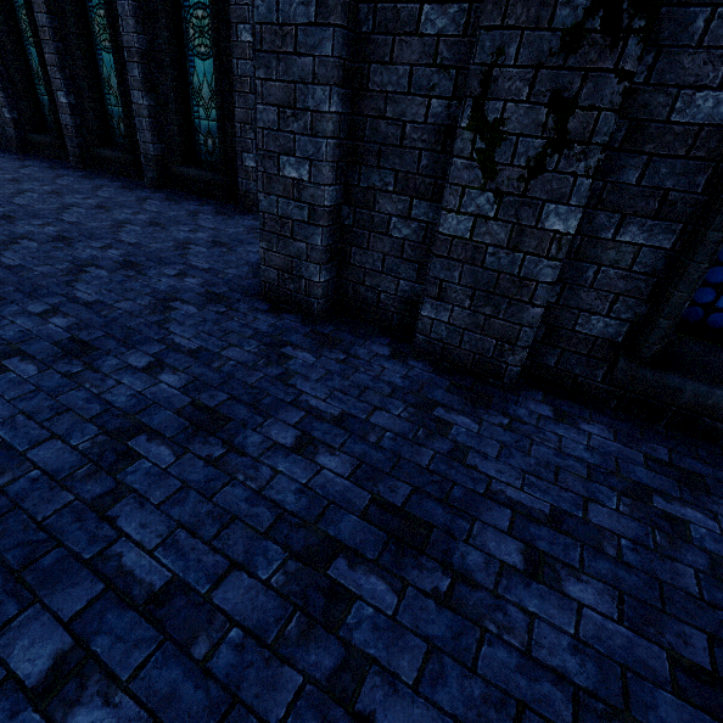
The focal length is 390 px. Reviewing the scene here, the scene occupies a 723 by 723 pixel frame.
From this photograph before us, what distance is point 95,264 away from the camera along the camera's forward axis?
189 inches

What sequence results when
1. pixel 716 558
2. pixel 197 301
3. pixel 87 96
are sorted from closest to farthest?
pixel 716 558 < pixel 197 301 < pixel 87 96

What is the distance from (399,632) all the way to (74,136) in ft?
43.0

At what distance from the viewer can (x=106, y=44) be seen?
28.7 ft

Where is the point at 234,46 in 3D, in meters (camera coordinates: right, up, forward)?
(-2.24, 5.52, 6.78)

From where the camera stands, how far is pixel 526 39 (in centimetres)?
245

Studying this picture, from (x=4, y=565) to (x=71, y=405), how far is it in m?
1.16

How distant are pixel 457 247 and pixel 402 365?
1.13 metres

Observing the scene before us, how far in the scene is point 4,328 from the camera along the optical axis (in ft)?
11.0

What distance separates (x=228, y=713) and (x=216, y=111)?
918 cm

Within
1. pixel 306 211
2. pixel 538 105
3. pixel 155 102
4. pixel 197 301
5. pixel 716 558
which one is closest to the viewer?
pixel 716 558

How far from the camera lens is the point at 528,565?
205cm

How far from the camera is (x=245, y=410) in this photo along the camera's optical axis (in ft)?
9.23

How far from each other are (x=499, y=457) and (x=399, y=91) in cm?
297

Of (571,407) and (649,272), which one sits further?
(571,407)

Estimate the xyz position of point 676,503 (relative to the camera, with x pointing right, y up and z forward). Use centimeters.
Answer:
(203, -91, 254)

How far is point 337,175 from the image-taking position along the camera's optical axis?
3601 millimetres

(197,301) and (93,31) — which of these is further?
(93,31)

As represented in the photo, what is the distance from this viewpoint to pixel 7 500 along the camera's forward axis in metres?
2.00

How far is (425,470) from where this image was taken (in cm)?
253

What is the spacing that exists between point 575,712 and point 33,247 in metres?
6.87

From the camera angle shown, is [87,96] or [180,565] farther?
[87,96]

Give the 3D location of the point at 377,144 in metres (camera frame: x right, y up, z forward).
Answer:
(0.14, 1.92, 3.43)
